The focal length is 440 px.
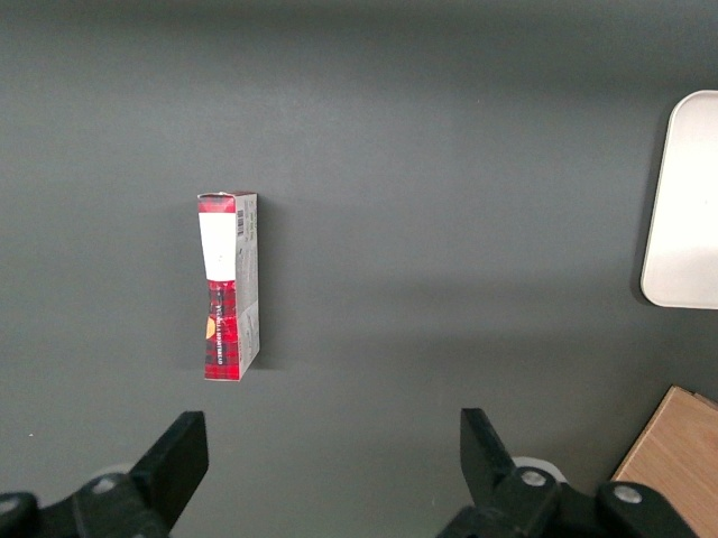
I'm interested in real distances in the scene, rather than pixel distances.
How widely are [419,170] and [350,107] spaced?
0.109 metres

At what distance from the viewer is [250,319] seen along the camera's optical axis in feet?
1.691

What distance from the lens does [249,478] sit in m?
0.599

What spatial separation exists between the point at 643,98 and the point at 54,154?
697mm

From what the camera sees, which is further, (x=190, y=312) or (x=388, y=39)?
(x=190, y=312)

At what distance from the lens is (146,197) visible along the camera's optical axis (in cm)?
52.2

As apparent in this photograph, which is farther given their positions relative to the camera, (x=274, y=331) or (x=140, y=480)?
(x=274, y=331)

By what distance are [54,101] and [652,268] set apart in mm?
749

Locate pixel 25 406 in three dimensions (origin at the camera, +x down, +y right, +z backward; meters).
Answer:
(0.174, -0.446, -0.574)

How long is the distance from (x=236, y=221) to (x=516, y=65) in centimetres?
36.3

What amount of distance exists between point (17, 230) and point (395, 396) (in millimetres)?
515

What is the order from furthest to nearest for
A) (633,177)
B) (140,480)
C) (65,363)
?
(65,363)
(633,177)
(140,480)

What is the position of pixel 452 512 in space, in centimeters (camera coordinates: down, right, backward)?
(35.1, 13.4, -63.8)

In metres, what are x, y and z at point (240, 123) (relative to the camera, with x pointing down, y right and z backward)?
(-0.177, -0.142, -0.508)

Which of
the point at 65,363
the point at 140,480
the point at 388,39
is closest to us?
the point at 140,480

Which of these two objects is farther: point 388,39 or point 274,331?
point 274,331

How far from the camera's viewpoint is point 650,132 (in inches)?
20.30

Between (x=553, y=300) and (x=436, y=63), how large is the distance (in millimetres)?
324

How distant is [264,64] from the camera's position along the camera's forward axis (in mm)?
496

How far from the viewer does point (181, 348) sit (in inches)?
22.12

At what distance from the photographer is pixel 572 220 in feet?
1.757

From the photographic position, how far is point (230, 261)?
44.3 centimetres

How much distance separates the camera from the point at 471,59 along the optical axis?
0.497m
